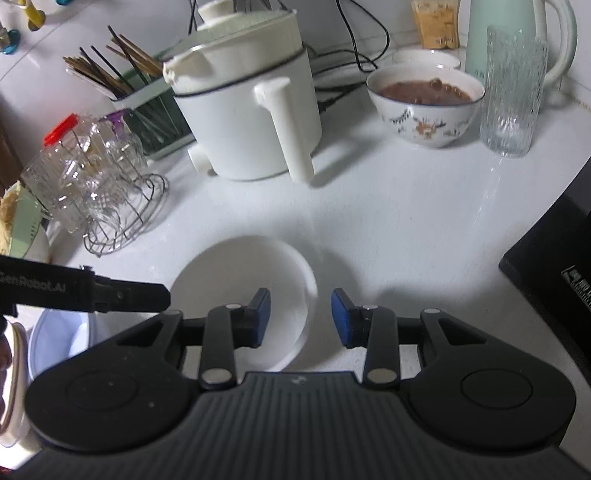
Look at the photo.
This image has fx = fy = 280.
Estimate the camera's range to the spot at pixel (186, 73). 0.229 m
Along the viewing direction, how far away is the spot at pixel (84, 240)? 0.365 m
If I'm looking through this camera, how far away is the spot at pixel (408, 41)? 0.576 m
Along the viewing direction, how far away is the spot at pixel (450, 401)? 0.045 m
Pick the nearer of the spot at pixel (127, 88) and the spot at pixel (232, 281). The spot at pixel (232, 281)
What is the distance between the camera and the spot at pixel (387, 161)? 0.312 m
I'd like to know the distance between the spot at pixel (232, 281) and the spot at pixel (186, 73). 0.207 m
